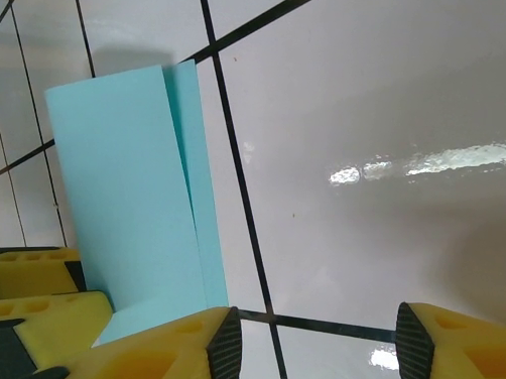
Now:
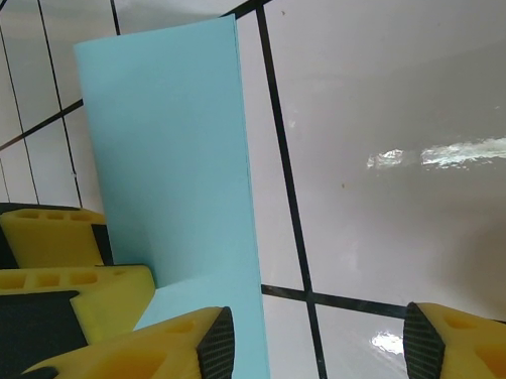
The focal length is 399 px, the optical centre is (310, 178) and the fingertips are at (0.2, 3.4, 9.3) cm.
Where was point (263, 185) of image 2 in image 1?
[225, 216]
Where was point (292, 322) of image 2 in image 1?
[255, 343]
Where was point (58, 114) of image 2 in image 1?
[40, 148]
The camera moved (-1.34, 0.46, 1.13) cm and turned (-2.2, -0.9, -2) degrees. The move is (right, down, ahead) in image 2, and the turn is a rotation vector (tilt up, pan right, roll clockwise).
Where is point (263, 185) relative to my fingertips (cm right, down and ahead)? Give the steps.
In image 1: (225, 216)
Lens distortion: small
Without the rotation = (225, 216) rotated by (2.2, 0.9, 2) degrees = (231, 198)
Disparity in x = 231 − 263 = -32 px
Pixels from centre = 231 − 310 = -79 px
Depth = (focal length × move right − pixels from centre × move ahead) ÷ disparity = (399 × (-1.34) − (-79) × 1.13) ÷ (-32) = (-534.66 − (-89.27)) ÷ (-32) = -445.39 ÷ (-32) = 13.9 cm
Right of the camera = (x − centre x) × depth ÷ focal length = (263 − 310) × 13.9 ÷ 399 = -1.6 cm
Down from the camera = (y − centre y) × depth ÷ focal length = (185 − 178) × 13.9 ÷ 399 = 0.2 cm
From the fingertips = (right, down, depth) − fingertips = (-1.6, 0.2, 13.9) − (0.2, 3.4, 9.3) = (-1.8, -3.2, 4.6) cm
Would closing now pinch that exact spot? no
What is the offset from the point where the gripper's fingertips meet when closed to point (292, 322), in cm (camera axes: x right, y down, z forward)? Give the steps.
In image 1: (255, 343)
Lens distortion: small
Without the rotation = (255, 343) rotated by (2.2, 0.9, 2) degrees = (257, 323)
Disparity in x = 257 − 292 = -35 px
Pixels from centre = 257 − 310 = -53 px
Depth = (focal length × move right − pixels from centre × move ahead) ÷ disparity = (399 × (-1.34) − (-53) × 1.13) ÷ (-35) = (-534.66 − (-59.89)) ÷ (-35) = -474.77 ÷ (-35) = 13.6 cm
Right of the camera = (x − centre x) × depth ÷ focal length = (292 − 310) × 13.6 ÷ 399 = -0.6 cm
Down from the camera = (y − centre y) × depth ÷ focal length = (322 − 178) × 13.6 ÷ 399 = 4.9 cm
From the fingertips = (right, down, depth) − fingertips = (-0.6, 4.9, 13.6) − (0.2, 3.4, 9.3) = (-0.8, 1.5, 4.3) cm
Would closing now pinch that exact spot? no
